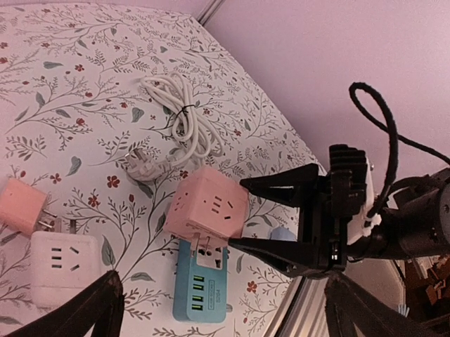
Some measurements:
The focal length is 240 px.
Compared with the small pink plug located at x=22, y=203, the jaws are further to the right in the image.
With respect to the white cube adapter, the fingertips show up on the right side of the frame.
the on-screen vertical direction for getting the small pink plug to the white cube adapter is down
